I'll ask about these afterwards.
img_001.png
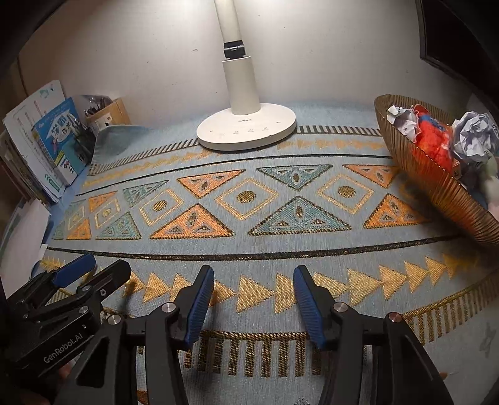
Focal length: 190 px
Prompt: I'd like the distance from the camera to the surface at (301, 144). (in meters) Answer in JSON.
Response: {"value_m": 0.232}

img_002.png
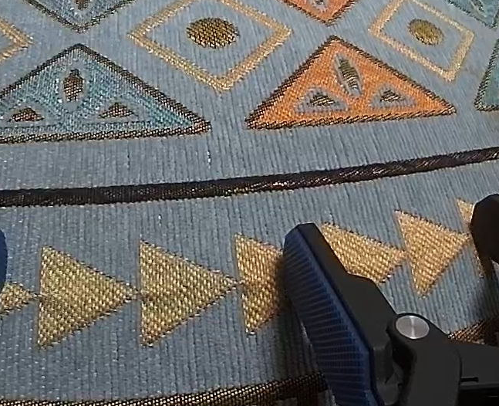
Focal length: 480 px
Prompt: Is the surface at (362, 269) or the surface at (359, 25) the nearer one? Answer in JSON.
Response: {"value": "surface at (362, 269)"}

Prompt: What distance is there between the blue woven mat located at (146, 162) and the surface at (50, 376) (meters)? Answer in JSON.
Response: {"value_m": 0.067}

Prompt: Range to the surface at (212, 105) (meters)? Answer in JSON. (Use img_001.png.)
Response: {"value_m": 0.336}

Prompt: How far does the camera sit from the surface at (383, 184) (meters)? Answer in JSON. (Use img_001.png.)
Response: {"value_m": 0.170}

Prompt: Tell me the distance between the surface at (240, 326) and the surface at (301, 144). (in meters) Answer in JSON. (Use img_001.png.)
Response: {"value_m": 0.220}

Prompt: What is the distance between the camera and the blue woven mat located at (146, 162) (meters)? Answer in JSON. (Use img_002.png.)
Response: {"value_m": 0.137}

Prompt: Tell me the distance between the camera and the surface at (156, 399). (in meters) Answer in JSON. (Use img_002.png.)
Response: {"value_m": 0.107}

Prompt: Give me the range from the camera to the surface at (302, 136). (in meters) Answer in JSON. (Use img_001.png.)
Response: {"value_m": 0.244}

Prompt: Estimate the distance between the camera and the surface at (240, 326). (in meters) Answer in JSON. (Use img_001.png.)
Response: {"value_m": 0.113}

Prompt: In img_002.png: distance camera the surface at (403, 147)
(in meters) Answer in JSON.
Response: {"value_m": 0.159}

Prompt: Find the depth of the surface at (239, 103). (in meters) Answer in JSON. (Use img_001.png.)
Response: {"value_m": 0.267}

